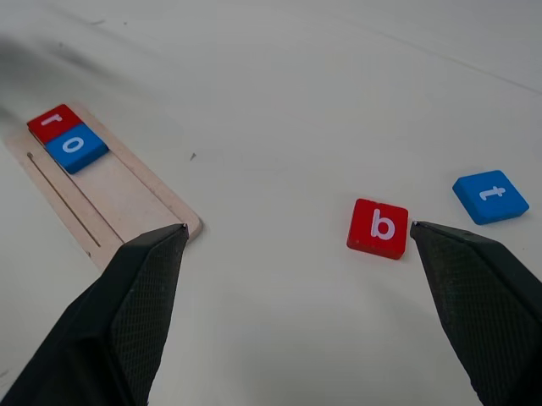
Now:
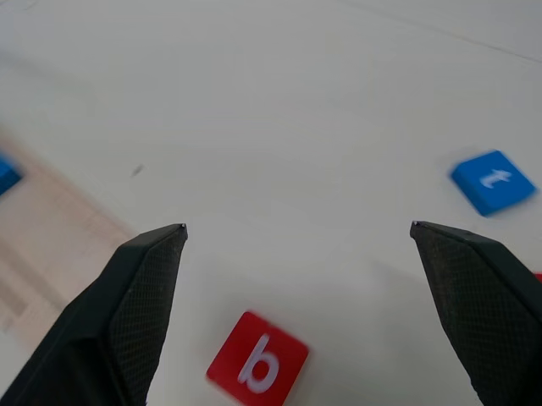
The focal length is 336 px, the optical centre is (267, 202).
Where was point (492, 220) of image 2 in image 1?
[488, 228]
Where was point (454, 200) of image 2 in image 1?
[455, 209]
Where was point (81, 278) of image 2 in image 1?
[141, 230]
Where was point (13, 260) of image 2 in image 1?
[95, 210]
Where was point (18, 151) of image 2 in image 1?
[106, 132]
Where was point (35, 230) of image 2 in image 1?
[112, 191]
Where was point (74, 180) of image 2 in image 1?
[145, 158]
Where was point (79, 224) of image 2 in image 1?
[144, 191]
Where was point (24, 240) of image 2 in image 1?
[103, 197]
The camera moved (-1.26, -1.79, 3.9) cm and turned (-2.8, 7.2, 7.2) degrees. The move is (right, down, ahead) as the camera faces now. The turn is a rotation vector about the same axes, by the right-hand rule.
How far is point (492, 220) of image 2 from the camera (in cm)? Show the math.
In image 1: (488, 228)
Lens distortion: small
Without the rotation = (488, 228) rotated by (2.8, -7.2, -7.2) degrees = (432, 187)
Disparity in x = 432 - 492 = -60 px
Pixels from centre = 432 - 267 = 165 px
Depth = (focal length × move right - pixels from centre × move ahead) / disparity = (336 × (-1.26) - 165 × 3.9) / (-60) = (-423.36 - 643.5) / (-60) = -1066.86 / (-60) = 17.8 cm
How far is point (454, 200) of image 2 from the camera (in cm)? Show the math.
In image 1: (455, 209)
Lens distortion: small
Without the rotation = (455, 209) rotated by (2.8, -7.2, -7.2) degrees = (402, 173)
Disparity in x = 402 - 454 = -52 px
Pixels from centre = 402 - 267 = 135 px
Depth = (focal length × move right - pixels from centre × move ahead) / disparity = (336 × (-1.26) - 135 × 3.9) / (-52) = (-423.36 - 526.5) / (-52) = -949.86 / (-52) = 18.3 cm
